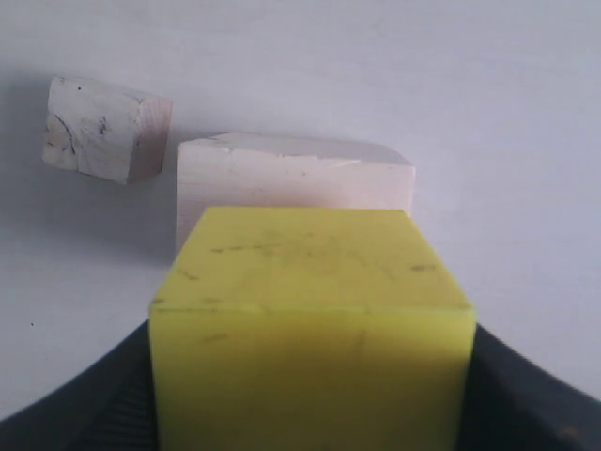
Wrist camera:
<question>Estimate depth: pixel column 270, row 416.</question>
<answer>2.7 inches</answer>
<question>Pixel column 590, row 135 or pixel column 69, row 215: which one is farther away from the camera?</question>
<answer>pixel column 69, row 215</answer>
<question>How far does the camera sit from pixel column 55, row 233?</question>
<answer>10.2 inches</answer>
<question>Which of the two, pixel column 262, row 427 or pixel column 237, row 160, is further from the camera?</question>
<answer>pixel column 237, row 160</answer>
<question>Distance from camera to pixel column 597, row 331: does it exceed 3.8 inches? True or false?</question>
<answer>true</answer>
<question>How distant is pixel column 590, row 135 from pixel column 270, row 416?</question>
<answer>8.5 inches</answer>
